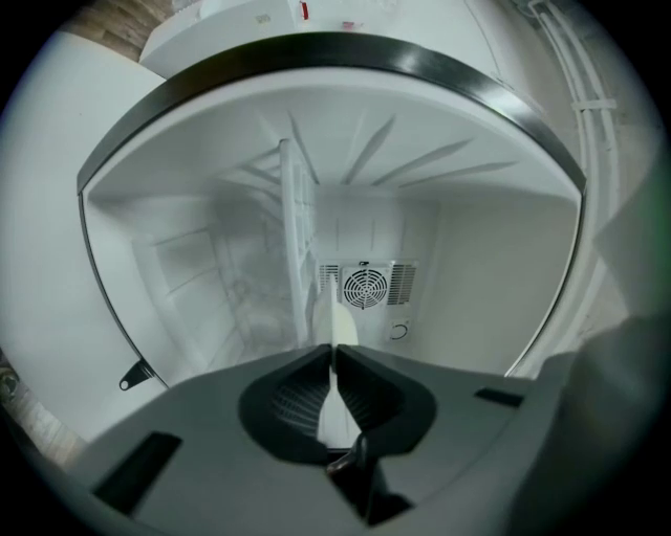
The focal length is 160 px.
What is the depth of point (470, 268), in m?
0.188
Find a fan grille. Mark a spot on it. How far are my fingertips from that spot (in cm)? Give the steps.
Where the fingertips would meet: pixel (345, 339), depth ≈ 11.0 cm
Fan grille: pixel (364, 289), depth ≈ 28.3 cm
Forward = object depth - fingertip depth = 28.3 - 11.0 = 17.3 cm
Right of the fingertips ≈ 4.5 cm
Down from the fingertips ≈ -1.2 cm
Straight-line distance = sqrt(forward^2 + right^2 + down^2) = sqrt(17.3^2 + 4.5^2 + (-1.2)^2) = 17.9 cm
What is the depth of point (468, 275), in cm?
19.2
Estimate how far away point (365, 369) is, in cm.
7.4
